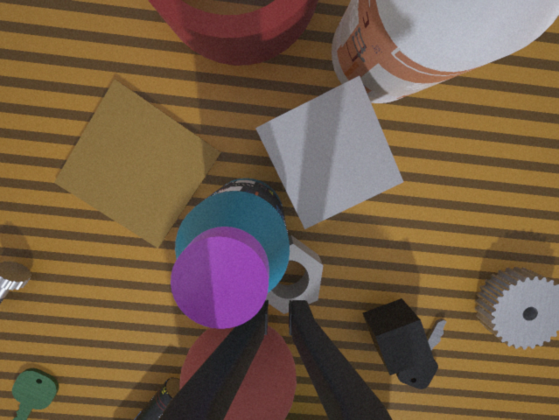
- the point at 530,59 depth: 8 in.
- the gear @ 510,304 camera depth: 8 in.
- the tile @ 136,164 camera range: 8 in.
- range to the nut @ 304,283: 8 in.
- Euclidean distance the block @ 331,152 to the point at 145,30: 5 in.
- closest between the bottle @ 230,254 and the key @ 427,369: The bottle.
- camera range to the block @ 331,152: 6 in.
